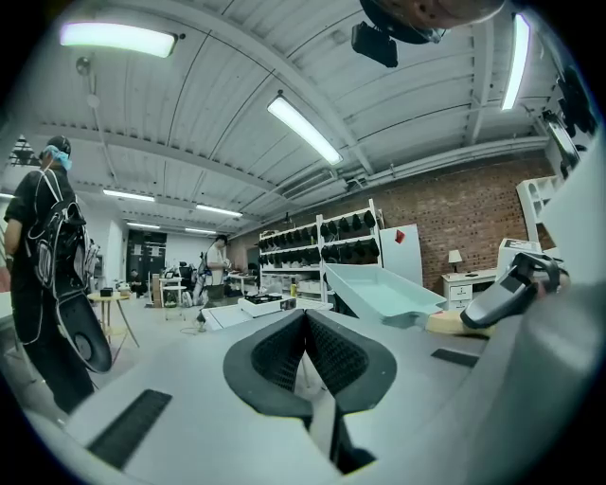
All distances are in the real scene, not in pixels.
Going straight from pixel (382, 246) to pixel (308, 155) covers 2.1m.
Pixel (372, 116) lies at roughly 1.6m from the camera.
With pixel (215, 119) set to zero depth, pixel (308, 155) sits at 1.0m.
From where the picture was taken, pixel (258, 196) is about 4.1m away.
In camera coordinates, pixel (244, 289) has a depth of 5.8m.
